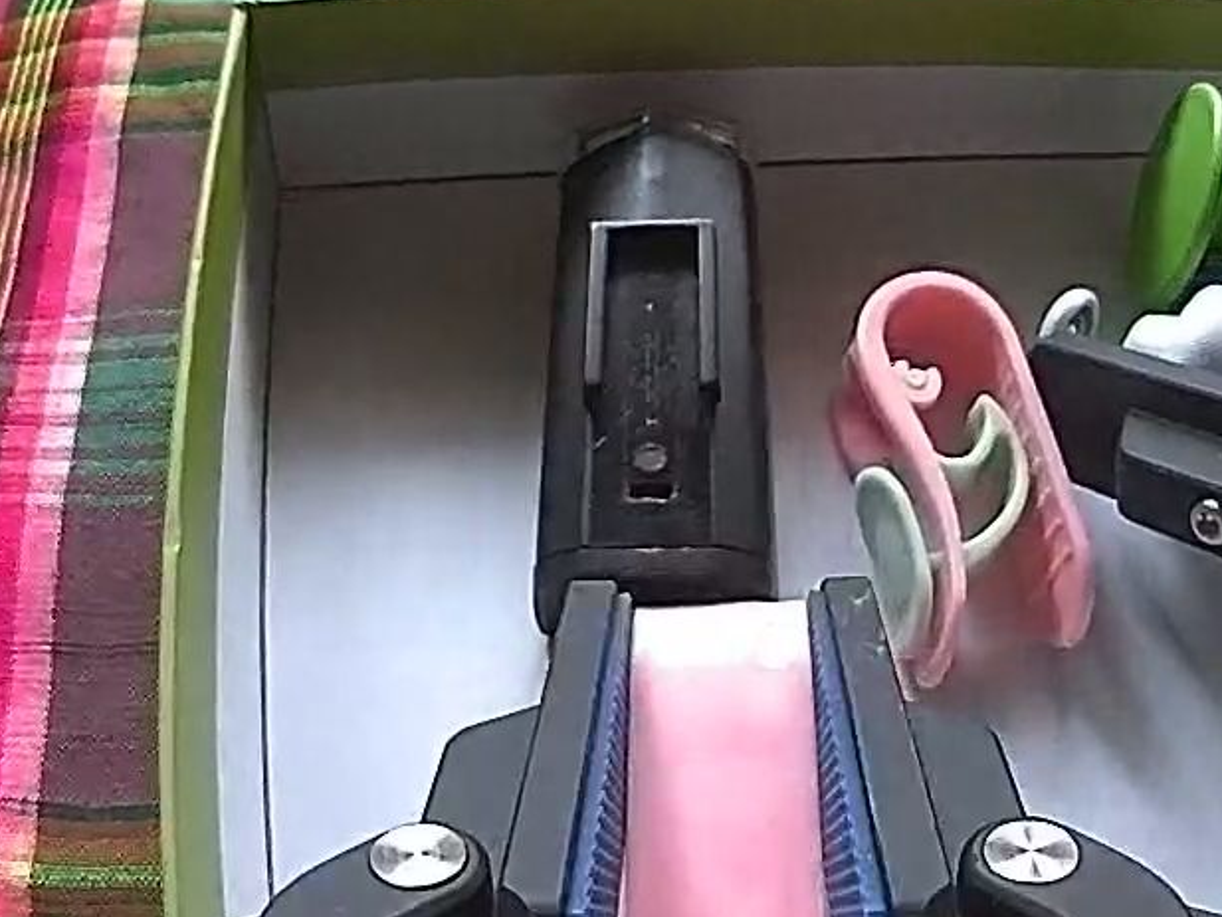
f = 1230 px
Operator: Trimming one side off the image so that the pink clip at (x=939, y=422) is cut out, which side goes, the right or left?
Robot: right
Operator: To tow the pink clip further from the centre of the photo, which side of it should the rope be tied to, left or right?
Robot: right
